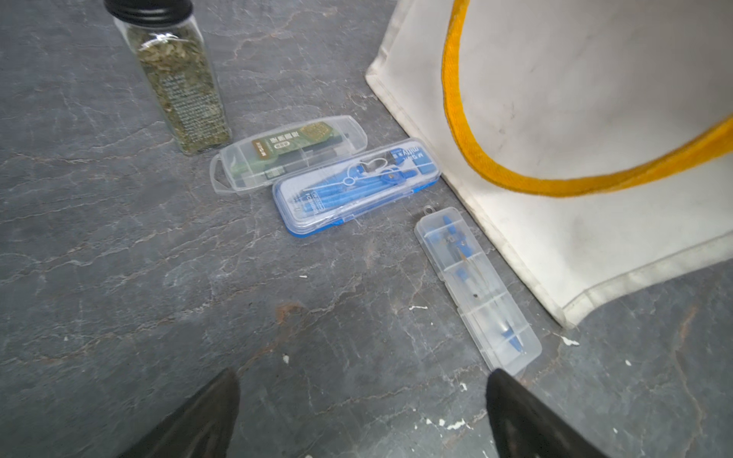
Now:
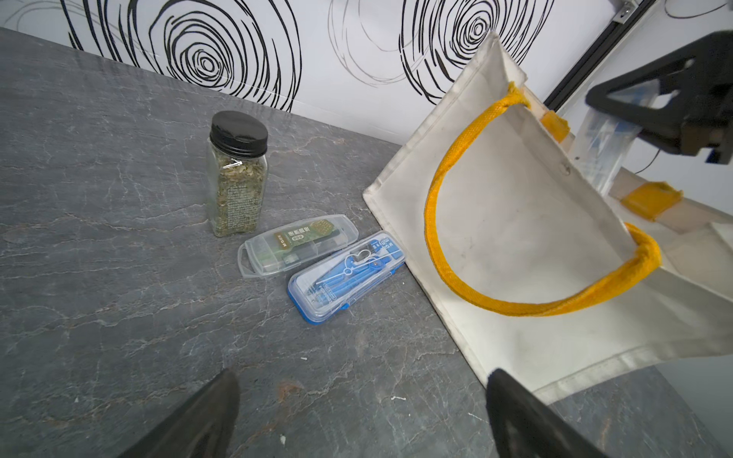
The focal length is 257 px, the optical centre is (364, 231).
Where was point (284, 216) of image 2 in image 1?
[267, 120]
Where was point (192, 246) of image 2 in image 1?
[160, 170]
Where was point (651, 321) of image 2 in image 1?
out of view
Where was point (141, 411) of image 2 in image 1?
[131, 343]
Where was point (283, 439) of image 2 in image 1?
[286, 358]
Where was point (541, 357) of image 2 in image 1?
[608, 246]
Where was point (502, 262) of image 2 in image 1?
[559, 128]
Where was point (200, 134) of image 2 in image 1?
hidden
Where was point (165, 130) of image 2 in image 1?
[108, 36]
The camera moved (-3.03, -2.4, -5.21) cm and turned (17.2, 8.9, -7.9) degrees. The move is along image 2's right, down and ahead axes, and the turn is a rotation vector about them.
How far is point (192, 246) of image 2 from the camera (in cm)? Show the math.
Match in image 1: (160, 170)
Lens distortion: small
With the camera's turn undone = (160, 170) rotated by (-17.2, -8.9, 7.9) degrees = (104, 212)
Shift in x = 104 − 192 = -88 px
Pixels from centre = 104 − 364 = -260 px
Depth = (focal length × move right − pixels from centre × move ahead) / shift = (257 × (-3.03) − (-260) × (-5.21)) / (-88) = (-778.71 − 1354.6) / (-88) = -2133.31 / (-88) = 24.2 cm
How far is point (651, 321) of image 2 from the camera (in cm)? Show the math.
Match in image 1: out of view, so can't triangulate
Depth by eye ≈ 21.0 cm
